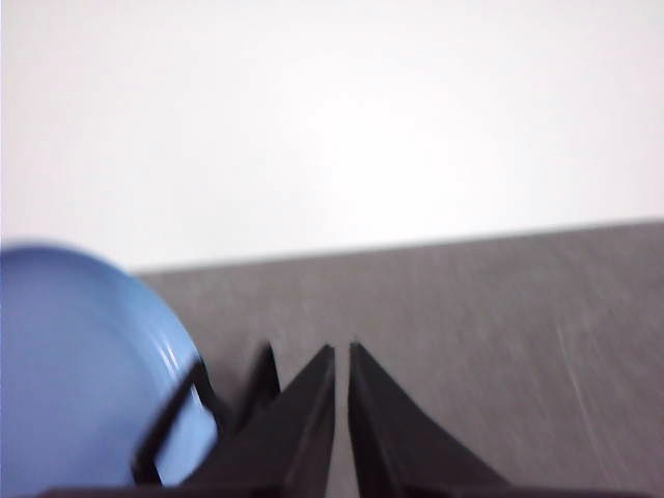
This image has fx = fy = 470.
Suppose a camera move to centre the blue plate at 82,364 is too large. Which side of centre will the blue plate at 82,364 end up on, left or right?
a. left
b. right
b.
Compared with the right side of the image, does the left side show more or less of the rack at 170,415?
a. less
b. more
b.
